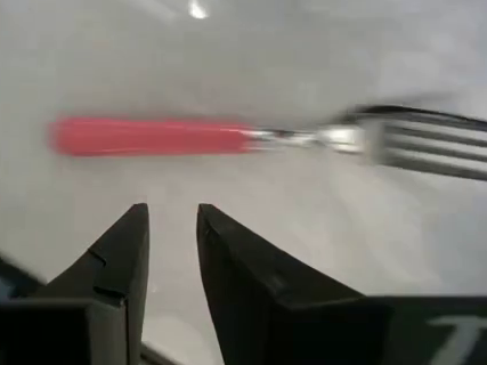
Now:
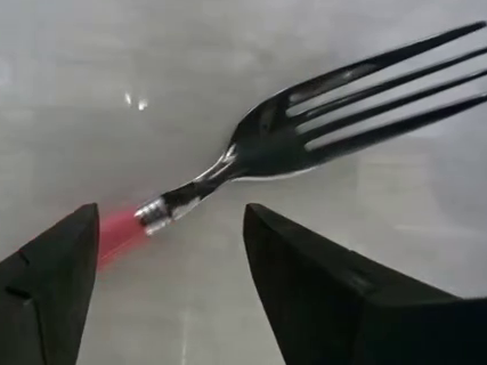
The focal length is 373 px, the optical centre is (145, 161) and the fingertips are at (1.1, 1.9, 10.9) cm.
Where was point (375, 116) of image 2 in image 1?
[454, 158]
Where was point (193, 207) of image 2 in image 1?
[295, 145]
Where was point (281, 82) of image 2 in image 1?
[394, 98]
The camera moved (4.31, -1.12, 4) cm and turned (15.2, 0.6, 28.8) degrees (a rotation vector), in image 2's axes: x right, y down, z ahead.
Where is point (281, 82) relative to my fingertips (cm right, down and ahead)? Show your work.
Same point in image 1: (394, 98)
Lens distortion: small
Without the rotation = (394, 98) rotated by (-15.2, -0.6, -28.8) degrees = (342, 89)
Parallax in x = 342 - 281 = 61 px
Pixels from centre = 342 - 145 = 197 px
Depth = (focal length * move right - pixels from centre * move ahead) / parallax = (373 * 4.31 - 197 * 4) / 61 = (1607.63 - 788) / 61 = 819.63 / 61 = 13.4 cm
Right of the camera = (x - centre x) * depth / focal length = (281 - 145) * 13.4 / 373 = 4.9 cm
Down from the camera = (y - centre y) * depth / focal length = (82 - 161) * 13.4 / 373 = -2.8 cm
From the fingertips = (right, down, depth) - fingertips = (4.9, -2.8, 13.4) - (1.1, 1.9, 10.9) = (3.8, -4.7, 2.5) cm
Between the fingers? no
